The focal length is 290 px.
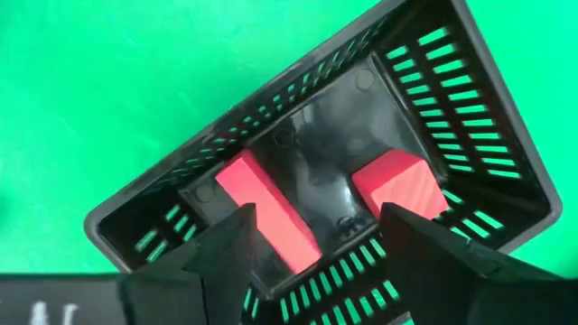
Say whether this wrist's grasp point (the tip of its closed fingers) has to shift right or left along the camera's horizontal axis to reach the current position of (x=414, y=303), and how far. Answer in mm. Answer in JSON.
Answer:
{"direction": "right", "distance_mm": 25}

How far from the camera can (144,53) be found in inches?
5.64

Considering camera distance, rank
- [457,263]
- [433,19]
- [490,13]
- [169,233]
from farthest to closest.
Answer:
[490,13], [169,233], [433,19], [457,263]

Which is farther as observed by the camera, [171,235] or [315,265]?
[315,265]

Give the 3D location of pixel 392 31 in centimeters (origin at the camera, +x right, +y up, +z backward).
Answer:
(4.4, 5.9, -12.9)

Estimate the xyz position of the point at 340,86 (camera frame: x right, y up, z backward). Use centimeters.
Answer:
(2.5, 4.1, -15.3)

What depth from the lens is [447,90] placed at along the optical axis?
0.12m

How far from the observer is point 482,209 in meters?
0.14

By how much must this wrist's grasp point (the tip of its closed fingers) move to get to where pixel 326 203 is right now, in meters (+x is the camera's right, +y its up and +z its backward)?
(0.009, -0.003, -0.055)

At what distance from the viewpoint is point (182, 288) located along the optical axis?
5.0cm

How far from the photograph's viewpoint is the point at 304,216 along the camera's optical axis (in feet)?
0.54

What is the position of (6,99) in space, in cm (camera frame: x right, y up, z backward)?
(-13.8, 3.1, -14.1)

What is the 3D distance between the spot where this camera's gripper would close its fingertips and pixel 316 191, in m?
0.05

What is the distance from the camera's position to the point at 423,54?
122 millimetres

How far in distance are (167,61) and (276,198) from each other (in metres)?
0.09

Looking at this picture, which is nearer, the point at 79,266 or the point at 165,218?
the point at 165,218

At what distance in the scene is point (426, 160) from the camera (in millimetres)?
163

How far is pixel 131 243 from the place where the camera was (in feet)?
0.37

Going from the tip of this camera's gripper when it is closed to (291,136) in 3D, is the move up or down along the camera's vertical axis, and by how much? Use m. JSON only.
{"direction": "up", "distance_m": 0.033}

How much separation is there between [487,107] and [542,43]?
0.09 m

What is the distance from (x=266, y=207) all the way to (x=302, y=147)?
0.137ft

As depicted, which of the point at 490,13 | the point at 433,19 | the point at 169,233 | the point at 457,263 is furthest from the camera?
the point at 490,13

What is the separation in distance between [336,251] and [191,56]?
0.13 metres

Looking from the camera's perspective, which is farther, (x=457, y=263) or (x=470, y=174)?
(x=470, y=174)

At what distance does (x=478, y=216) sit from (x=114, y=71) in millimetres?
188

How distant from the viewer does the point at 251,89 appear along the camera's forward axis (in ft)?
0.50

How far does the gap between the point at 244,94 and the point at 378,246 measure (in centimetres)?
10.9
